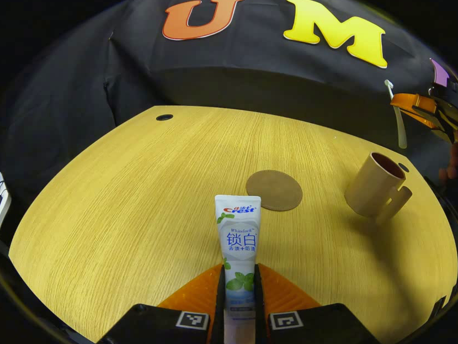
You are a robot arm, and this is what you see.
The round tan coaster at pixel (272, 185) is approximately 0.085m in width.
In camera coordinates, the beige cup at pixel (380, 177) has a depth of 0.183m.
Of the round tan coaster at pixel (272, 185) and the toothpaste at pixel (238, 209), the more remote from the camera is the round tan coaster.
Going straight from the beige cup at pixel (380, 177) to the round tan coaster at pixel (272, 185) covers 0.161m.
